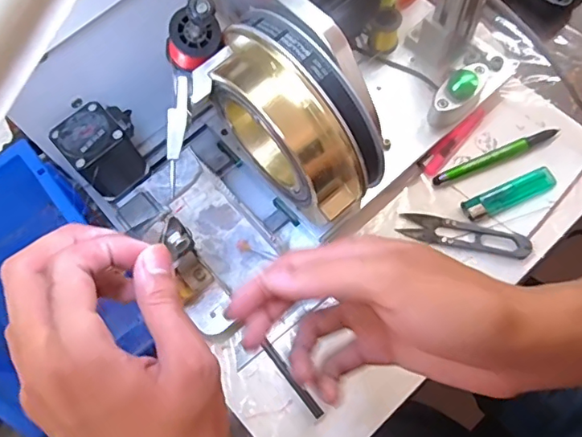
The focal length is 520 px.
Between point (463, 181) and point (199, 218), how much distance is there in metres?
0.22

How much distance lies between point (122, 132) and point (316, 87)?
16.7 centimetres

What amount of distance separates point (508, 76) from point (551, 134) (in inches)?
2.77

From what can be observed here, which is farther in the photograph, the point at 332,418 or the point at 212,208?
the point at 212,208

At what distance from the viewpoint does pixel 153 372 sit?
21.4 centimetres

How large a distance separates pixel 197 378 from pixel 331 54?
0.528 ft

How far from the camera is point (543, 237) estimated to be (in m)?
0.42

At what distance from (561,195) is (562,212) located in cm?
1.4

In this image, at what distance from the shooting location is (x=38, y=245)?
8.94 inches

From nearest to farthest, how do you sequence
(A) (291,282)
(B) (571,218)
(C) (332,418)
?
(A) (291,282)
(C) (332,418)
(B) (571,218)

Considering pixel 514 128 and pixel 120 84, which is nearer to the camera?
pixel 120 84

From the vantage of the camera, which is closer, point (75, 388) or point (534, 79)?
point (75, 388)

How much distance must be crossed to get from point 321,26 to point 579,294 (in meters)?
0.17

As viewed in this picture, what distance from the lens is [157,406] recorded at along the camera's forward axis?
0.657 ft

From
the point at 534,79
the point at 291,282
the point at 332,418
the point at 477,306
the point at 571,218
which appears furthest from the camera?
the point at 534,79

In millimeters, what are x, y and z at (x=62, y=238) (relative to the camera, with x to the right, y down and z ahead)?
(-102, 9, 233)

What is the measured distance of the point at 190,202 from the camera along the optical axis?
0.43 meters

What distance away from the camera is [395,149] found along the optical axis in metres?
0.44

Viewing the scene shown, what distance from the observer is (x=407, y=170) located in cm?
44.3

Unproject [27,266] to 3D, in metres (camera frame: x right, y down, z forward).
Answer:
(-0.110, 0.020, 0.219)

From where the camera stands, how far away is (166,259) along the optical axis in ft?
0.80

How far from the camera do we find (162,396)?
0.20m

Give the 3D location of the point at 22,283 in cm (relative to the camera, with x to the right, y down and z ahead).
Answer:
(-11.0, 2.7, 21.4)
